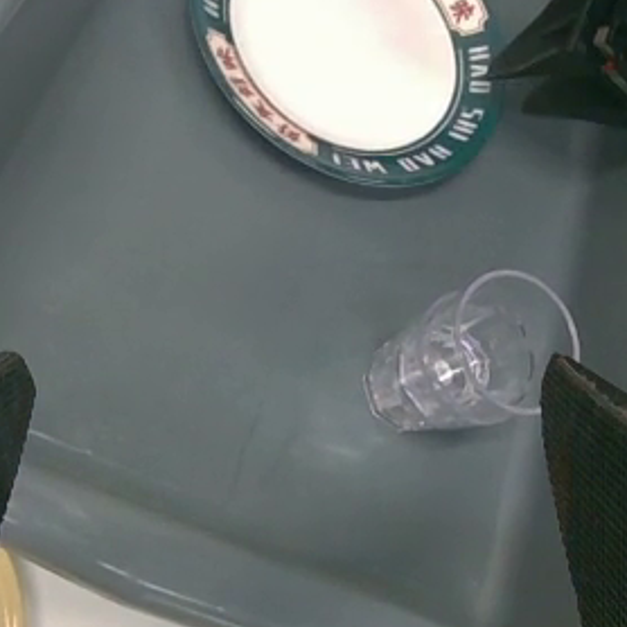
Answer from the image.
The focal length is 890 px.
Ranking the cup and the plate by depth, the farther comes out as the plate.
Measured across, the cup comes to 6.2 centimeters.
